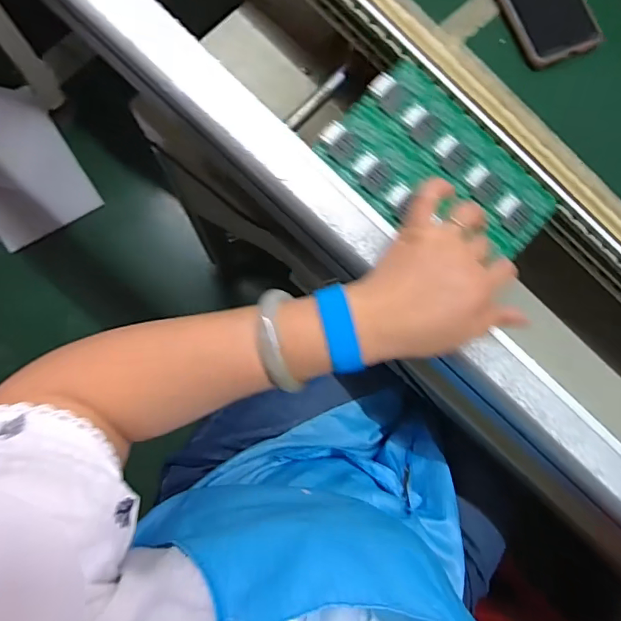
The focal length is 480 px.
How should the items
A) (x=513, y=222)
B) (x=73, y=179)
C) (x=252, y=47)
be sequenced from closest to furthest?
1. (x=513, y=222)
2. (x=252, y=47)
3. (x=73, y=179)

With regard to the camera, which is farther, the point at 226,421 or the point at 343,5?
the point at 226,421

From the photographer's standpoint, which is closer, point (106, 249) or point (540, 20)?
point (540, 20)

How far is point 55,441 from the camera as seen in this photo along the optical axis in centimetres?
25.7

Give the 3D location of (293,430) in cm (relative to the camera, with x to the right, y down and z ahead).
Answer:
(-1.8, 13.0, 52.1)

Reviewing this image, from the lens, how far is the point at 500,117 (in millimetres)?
421

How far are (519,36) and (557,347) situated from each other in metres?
0.33

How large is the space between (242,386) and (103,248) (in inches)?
43.62

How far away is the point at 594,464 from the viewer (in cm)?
37.5

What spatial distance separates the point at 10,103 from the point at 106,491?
3.922 ft

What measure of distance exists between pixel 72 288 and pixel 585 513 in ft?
4.19

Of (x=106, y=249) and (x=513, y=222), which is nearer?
(x=513, y=222)

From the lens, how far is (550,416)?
0.38 metres

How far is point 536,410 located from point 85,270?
1223mm

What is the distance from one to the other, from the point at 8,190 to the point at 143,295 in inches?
14.82

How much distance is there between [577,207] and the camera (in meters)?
0.42

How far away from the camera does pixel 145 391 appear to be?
30.8 cm

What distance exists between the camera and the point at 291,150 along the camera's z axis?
0.41 meters

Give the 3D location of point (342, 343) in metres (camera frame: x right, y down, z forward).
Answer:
(0.021, 0.021, 0.309)

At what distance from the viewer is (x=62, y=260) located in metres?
1.28

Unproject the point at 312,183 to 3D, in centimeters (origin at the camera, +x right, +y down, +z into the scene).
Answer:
(0.2, -10.2, 39.9)

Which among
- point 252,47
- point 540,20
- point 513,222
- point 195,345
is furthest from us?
point 252,47

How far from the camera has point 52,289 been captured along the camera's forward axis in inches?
51.42
